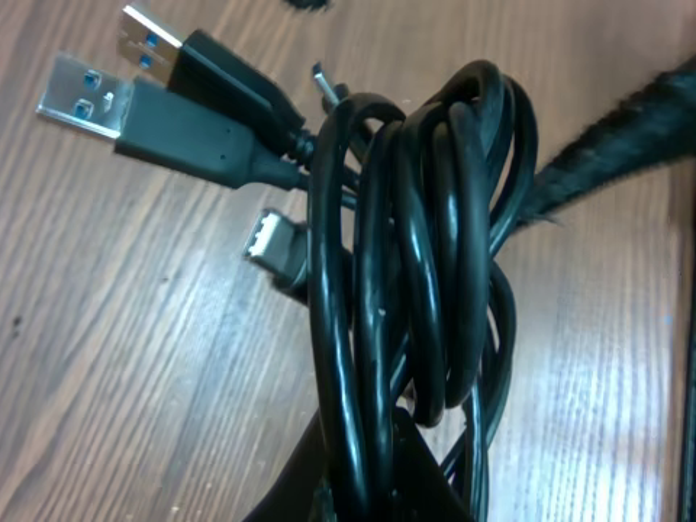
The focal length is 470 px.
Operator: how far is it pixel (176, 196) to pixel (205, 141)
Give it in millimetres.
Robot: 213 millimetres
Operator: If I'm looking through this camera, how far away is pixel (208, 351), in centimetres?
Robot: 27.3 centimetres
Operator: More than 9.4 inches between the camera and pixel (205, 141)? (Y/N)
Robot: N
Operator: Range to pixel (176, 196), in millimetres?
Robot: 295 millimetres
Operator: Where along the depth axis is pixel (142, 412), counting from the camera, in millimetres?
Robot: 261 millimetres
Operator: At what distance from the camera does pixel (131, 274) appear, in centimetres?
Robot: 28.0 centimetres
